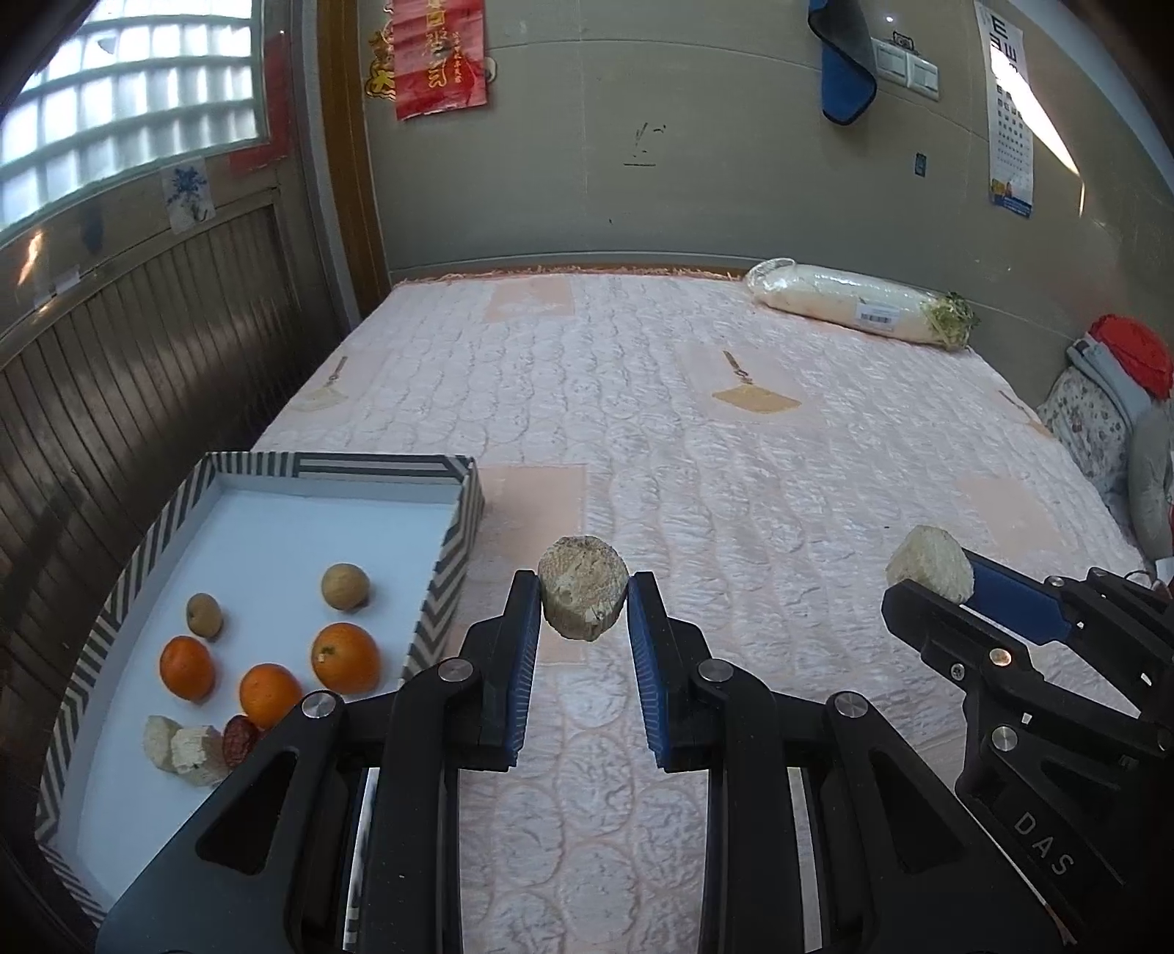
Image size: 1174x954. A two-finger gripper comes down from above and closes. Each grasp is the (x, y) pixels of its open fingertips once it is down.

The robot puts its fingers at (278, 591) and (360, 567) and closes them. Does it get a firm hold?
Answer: No

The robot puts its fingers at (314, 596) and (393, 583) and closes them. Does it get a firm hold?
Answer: Yes

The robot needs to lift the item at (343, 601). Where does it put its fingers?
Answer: [[308, 602], [398, 583]]

